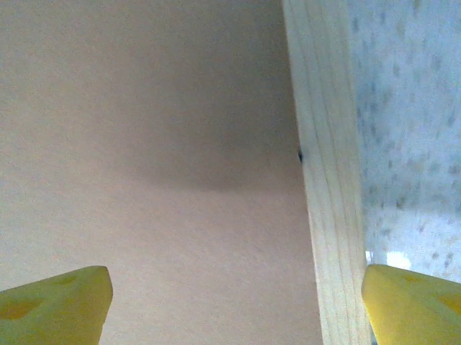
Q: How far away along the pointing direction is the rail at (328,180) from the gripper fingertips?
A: Approx. 2.8 centimetres.
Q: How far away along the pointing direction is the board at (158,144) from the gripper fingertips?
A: Approx. 5.7 centimetres.
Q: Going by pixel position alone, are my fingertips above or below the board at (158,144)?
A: In the photo, the fingertips are below the board at (158,144).
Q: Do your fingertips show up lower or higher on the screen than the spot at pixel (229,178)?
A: The fingertips are lower in the photo.
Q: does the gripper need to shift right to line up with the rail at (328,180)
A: Yes.
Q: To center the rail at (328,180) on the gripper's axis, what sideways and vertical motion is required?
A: Aligning the claw with the rail at (328,180) in the gripper frame takes 3.6 centimetres to the right and 2.3 centimetres up.
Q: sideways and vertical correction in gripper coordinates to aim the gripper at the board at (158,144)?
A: Go 3.6 centimetres to the left and 2.7 centimetres up.
